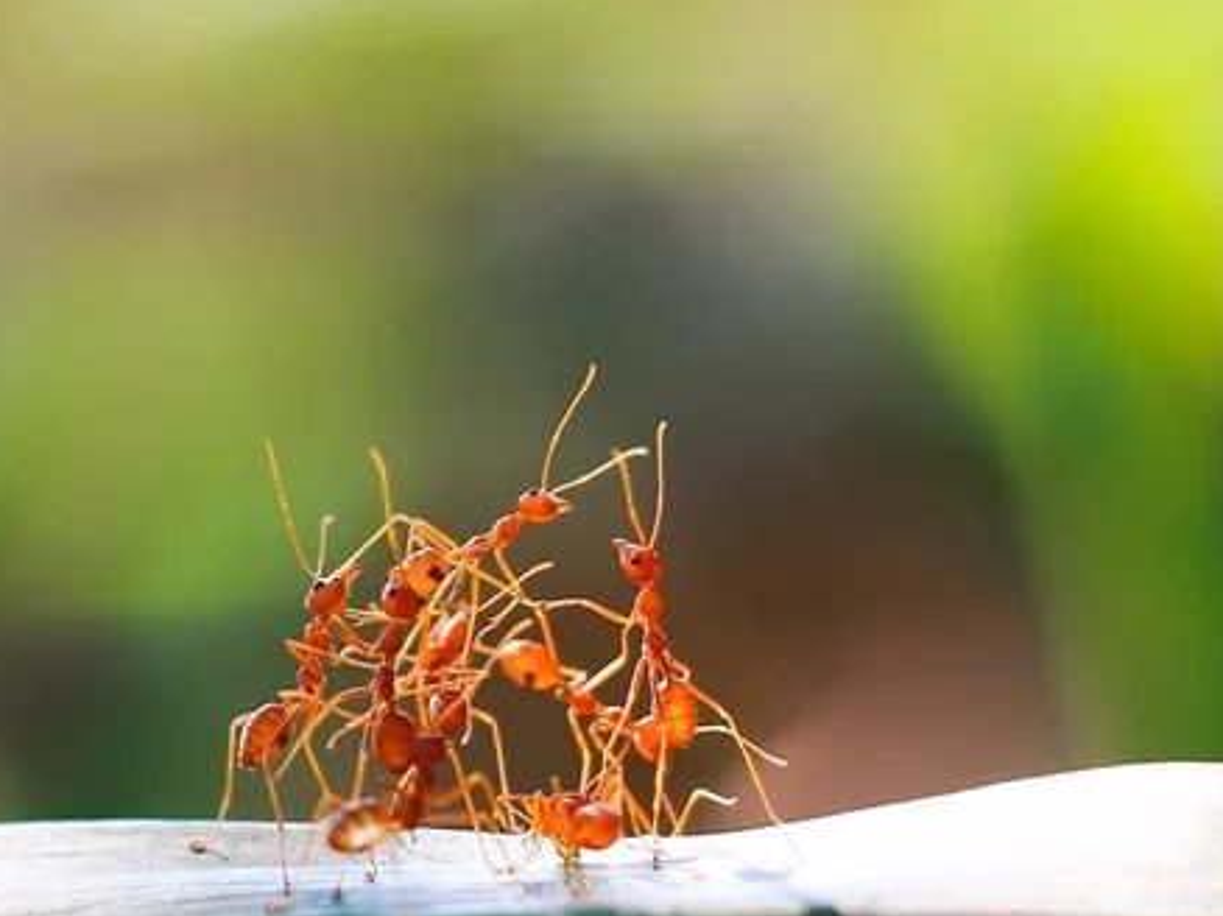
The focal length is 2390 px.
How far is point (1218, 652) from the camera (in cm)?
11.0
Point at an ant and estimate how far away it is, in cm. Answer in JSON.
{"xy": [308, 688], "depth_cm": 9.2}
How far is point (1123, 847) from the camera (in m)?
0.061
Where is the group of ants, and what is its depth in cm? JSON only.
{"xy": [450, 674], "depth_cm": 8.4}
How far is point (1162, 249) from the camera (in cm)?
12.8
